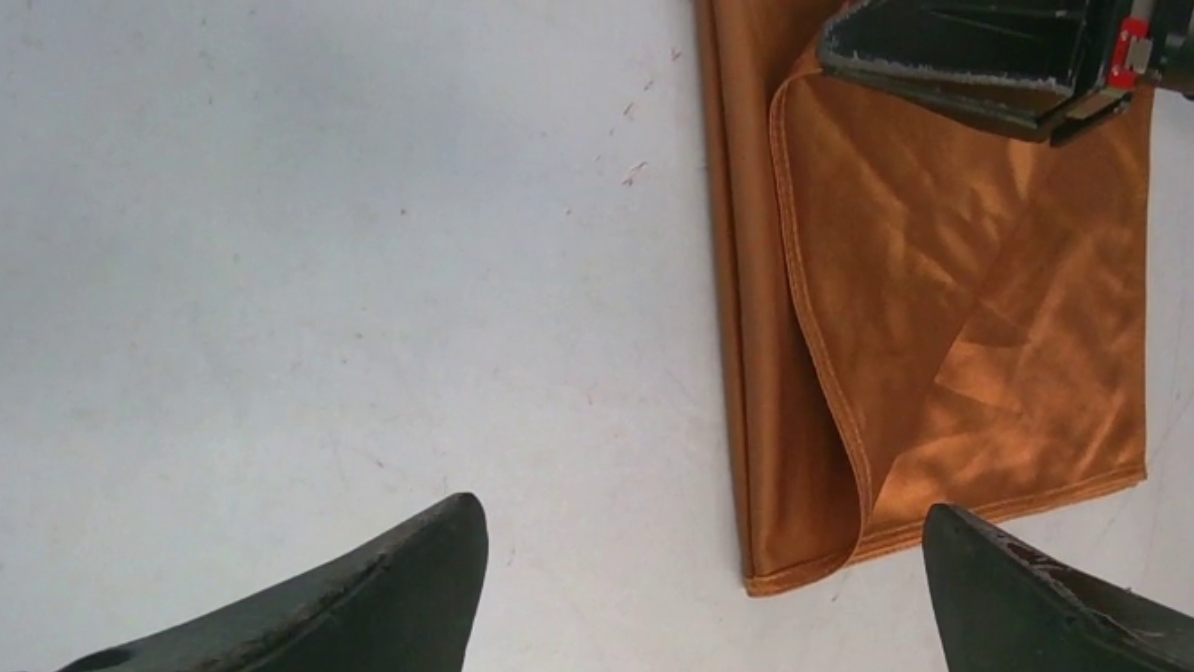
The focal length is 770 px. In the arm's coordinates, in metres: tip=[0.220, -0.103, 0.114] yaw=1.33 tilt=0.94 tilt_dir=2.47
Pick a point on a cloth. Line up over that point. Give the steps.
Cloth: pixel (933, 242)
Spot straight below the gripper: (533, 473)
Offset right in the image ≈ 0.165 m
Offset up in the image ≈ 0.086 m
Image right, in the arm's axes = (cos(yaw), sin(yaw)) = (cos(1.33), sin(1.33)) = (0.238, 0.971)
Image up, in the arm's axes = (-sin(yaw), cos(yaw)) = (-0.971, 0.238)
Move = offset right · image right + offset up · image up = 0.165 · (0.238, 0.971) + 0.086 · (-0.971, 0.238) = (-0.044, 0.181) m
New position = tip + move = (0.220, -0.103) + (-0.044, 0.181) = (0.176, 0.078) m
Length of the move = √((-0.044)² + 0.181²) = 0.186 m
Lined up before moving (within 0.02 m)? 0.186 ≥ 0.02, so no
